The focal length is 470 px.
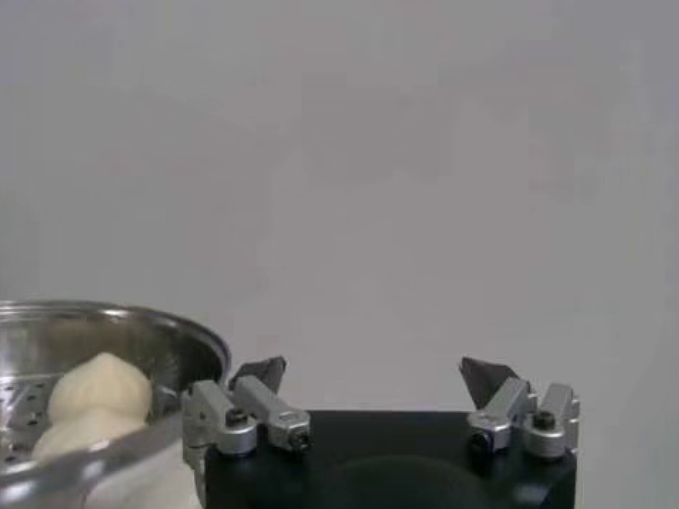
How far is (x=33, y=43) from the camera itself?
2.481ft

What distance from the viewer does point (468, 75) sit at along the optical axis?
18.56 inches

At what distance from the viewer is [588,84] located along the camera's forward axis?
1.388 ft

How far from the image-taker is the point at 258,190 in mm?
587

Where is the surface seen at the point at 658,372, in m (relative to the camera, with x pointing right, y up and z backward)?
(0.290, -0.107, -0.410)

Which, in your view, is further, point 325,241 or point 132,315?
point 325,241

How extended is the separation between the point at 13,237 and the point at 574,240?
0.870m

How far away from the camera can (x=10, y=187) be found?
80.5cm

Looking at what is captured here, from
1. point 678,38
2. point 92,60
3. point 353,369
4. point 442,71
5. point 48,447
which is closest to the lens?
point 48,447

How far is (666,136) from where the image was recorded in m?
0.398

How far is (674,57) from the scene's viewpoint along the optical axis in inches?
15.48

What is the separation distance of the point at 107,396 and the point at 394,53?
1.420 feet

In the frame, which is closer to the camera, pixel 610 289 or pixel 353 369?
pixel 610 289

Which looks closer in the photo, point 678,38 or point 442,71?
point 678,38

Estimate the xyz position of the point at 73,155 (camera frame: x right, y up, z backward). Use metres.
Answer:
(-0.416, 0.155, -0.734)

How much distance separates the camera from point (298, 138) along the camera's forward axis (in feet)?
1.832

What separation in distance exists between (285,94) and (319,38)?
0.244ft

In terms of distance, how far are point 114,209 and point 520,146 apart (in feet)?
1.881

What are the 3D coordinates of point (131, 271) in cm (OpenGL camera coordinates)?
(-30.8, -2.5, -69.4)

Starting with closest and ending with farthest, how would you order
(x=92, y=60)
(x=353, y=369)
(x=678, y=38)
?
(x=678, y=38), (x=353, y=369), (x=92, y=60)

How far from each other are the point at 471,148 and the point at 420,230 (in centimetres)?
10.0

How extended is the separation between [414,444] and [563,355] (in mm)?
357

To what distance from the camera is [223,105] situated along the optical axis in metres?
0.603
